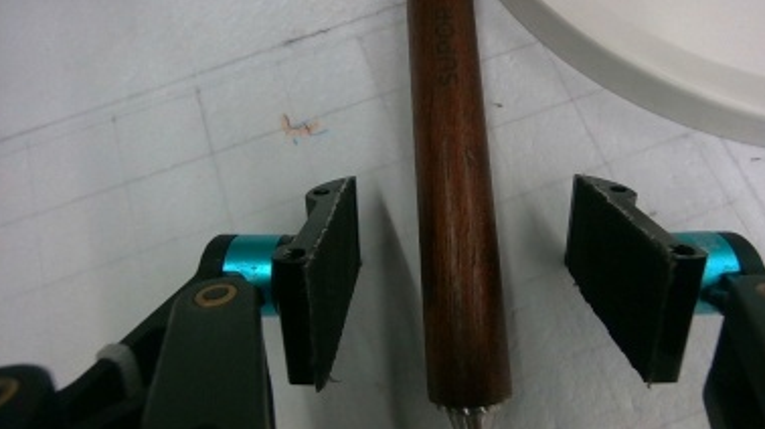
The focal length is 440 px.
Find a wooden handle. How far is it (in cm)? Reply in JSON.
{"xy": [462, 288], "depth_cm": 8.9}
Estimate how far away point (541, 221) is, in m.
0.106
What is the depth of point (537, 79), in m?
0.117
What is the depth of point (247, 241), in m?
0.073
